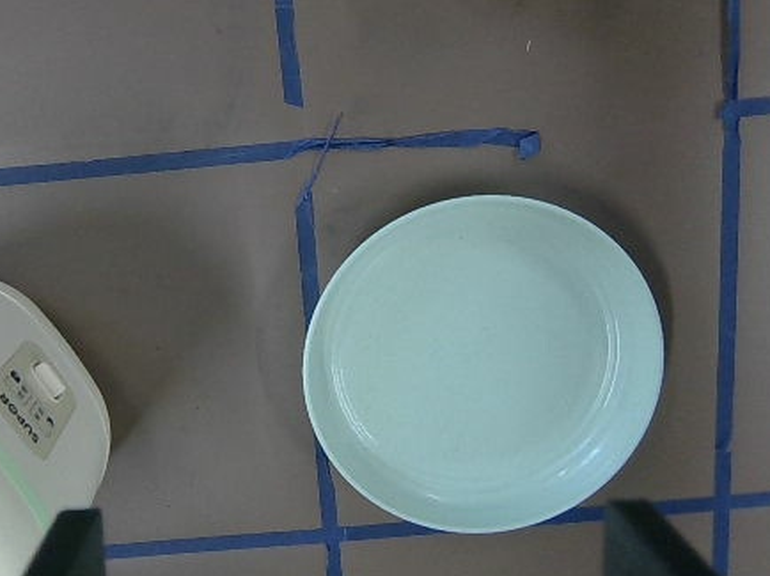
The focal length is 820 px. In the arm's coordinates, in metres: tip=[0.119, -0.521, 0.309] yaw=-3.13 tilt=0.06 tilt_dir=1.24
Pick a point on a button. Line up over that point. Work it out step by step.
Button: at (41, 371)
Spot straight below the gripper: (321, 245)
Gap right in the picture ≈ -0.141 m
Gap up in the picture ≈ -0.048 m
Picture right, in the arm's axes = (cos(yaw), sin(yaw)) = (cos(-3.13), sin(-3.13)) = (-1.000, -0.012)
Picture up, in the arm's axes = (-sin(yaw), cos(yaw)) = (0.012, -1.000)
Move = gap right × picture right + gap up × picture up = -0.141 × (-1.000, -0.012) + (-0.048) × (0.012, -1.000) = (0.140, 0.050) m
Goal = tip + move = (0.119, -0.521) + (0.140, 0.050) = (0.259, -0.471) m
Distance to move = √(0.140² + 0.050²) = 0.149 m
Lined up before the move (within 0.02 m)? 0.149 ≥ 0.02, so no
